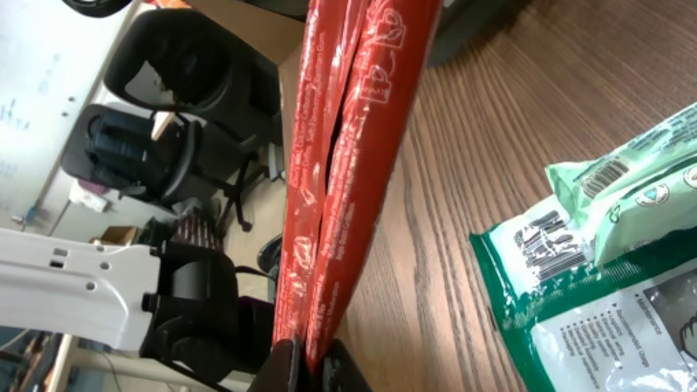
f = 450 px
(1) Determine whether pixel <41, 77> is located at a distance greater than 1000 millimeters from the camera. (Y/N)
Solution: Y
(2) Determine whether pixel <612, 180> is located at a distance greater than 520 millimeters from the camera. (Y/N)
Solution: N
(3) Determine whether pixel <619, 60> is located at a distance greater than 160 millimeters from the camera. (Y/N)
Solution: Y
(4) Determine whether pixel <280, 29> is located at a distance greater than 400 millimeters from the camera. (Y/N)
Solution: Y
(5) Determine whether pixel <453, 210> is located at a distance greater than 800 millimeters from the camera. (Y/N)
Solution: N
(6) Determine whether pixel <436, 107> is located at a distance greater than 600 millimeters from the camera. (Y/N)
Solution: N
